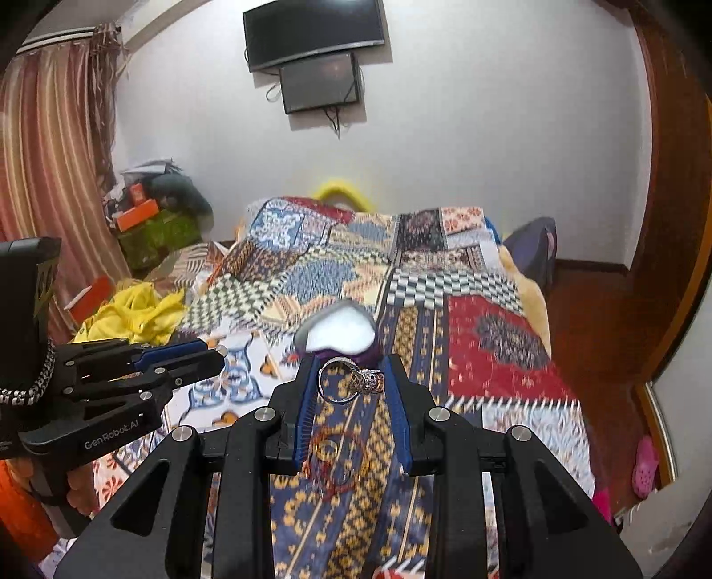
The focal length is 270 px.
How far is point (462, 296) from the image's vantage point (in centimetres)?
40.2

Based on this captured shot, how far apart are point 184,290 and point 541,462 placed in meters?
0.896

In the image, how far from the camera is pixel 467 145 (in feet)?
3.819

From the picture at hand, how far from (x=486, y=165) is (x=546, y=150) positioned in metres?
0.395

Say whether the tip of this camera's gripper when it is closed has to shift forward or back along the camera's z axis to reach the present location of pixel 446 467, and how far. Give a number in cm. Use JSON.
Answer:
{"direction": "back", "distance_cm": 7.4}

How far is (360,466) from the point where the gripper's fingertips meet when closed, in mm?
129

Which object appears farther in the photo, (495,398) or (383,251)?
(383,251)

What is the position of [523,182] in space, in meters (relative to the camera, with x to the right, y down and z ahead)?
(0.965, -0.614, 1.187)

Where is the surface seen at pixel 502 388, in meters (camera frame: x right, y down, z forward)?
(0.157, 0.094, 0.234)

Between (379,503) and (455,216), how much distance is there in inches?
28.59

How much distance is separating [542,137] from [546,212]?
0.441m

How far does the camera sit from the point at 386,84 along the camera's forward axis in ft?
3.516

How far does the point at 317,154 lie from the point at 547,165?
1.291 metres

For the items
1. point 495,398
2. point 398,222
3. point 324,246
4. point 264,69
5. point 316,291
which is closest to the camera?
point 495,398

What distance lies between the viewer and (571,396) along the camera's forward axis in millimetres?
206

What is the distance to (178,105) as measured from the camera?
4.064 feet

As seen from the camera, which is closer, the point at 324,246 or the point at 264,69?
the point at 324,246

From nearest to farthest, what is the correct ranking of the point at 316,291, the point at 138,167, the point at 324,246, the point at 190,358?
the point at 190,358
the point at 316,291
the point at 324,246
the point at 138,167

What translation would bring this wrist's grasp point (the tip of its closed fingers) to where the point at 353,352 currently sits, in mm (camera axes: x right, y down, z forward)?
(6, 25, 158)

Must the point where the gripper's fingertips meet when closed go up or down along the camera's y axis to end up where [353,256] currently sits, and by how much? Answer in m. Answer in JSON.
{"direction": "up", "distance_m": 0.126}

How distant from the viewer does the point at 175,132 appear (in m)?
1.357

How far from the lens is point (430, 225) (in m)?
0.737

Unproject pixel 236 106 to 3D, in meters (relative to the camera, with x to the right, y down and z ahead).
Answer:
(-0.647, -1.103, 1.238)

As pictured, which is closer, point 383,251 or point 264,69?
point 383,251

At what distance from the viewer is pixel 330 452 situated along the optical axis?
0.216 m

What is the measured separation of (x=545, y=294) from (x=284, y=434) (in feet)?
5.365

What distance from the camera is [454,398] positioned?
0.776ft
